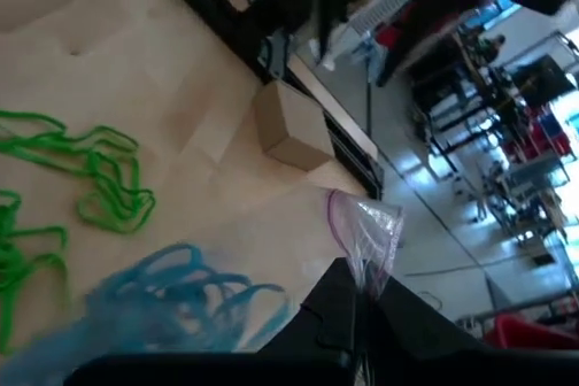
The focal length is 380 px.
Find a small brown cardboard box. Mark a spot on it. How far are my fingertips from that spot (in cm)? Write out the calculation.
Where the fingertips would meet: at (351, 272), depth ≈ 10.9 cm
Small brown cardboard box: at (290, 115), depth ≈ 53.4 cm
Forward = object depth − fingertip depth = 53.4 − 10.9 = 42.5 cm
Right of the fingertips ≈ -4.6 cm
Down from the fingertips ≈ -15.1 cm
Straight-line distance = √(forward² + right² + down²) = √(42.5² + (-4.6)² + (-15.1)²) = 45.3 cm
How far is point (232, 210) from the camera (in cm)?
43.6
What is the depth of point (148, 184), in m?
0.362
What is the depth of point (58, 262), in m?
0.272
